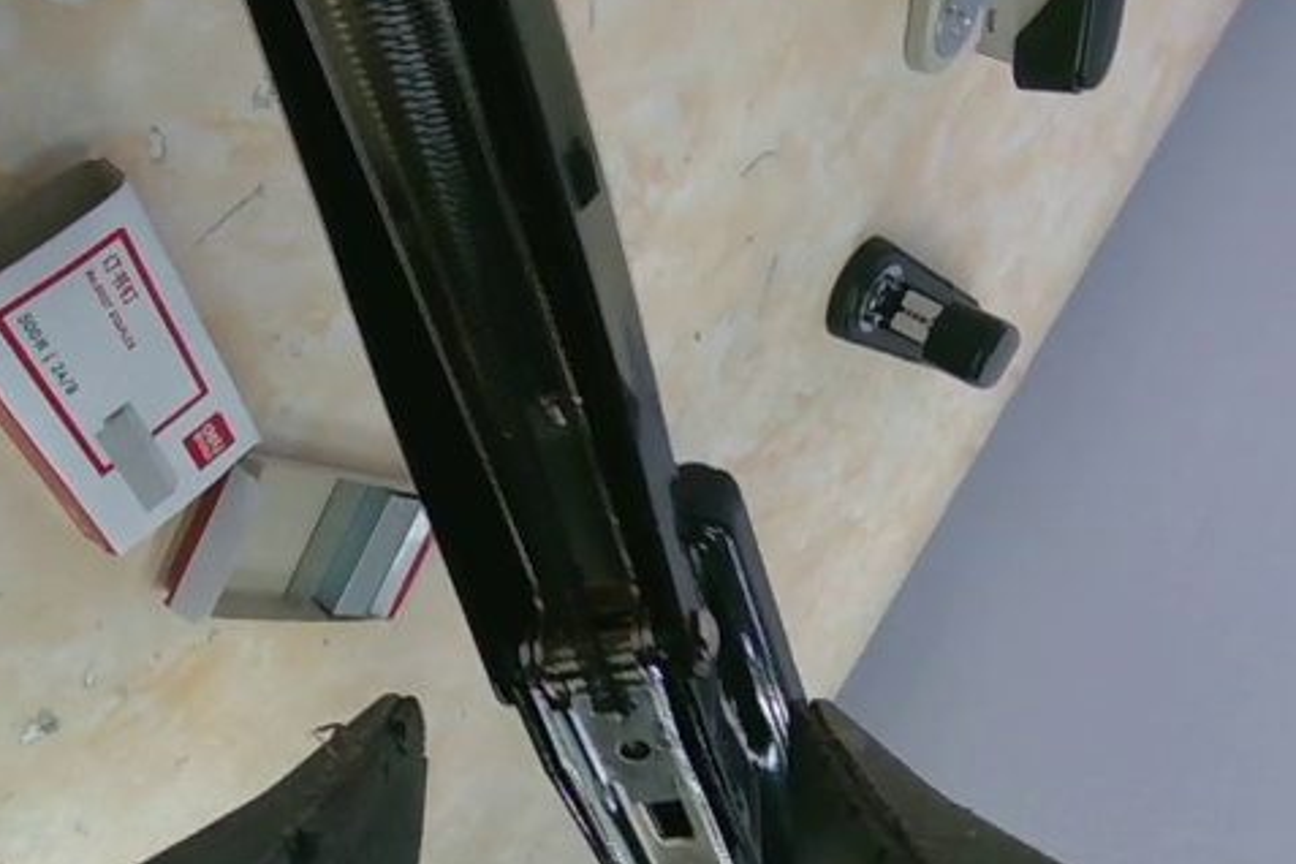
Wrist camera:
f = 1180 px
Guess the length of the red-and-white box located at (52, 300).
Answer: About 6.7 cm.
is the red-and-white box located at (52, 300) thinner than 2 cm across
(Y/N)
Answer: N
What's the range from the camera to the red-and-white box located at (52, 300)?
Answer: 19.4 cm from the camera.
